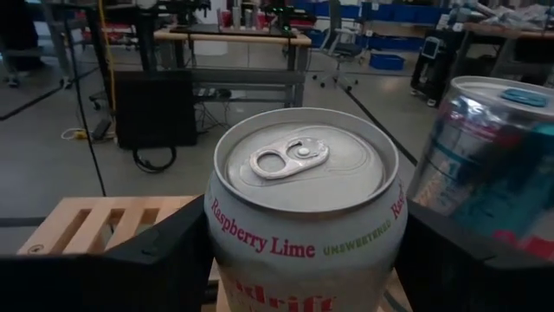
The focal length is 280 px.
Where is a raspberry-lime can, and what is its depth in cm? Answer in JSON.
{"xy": [303, 217], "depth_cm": 7.0}
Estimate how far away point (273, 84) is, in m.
2.502
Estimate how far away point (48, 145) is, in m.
2.166
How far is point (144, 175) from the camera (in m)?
1.906
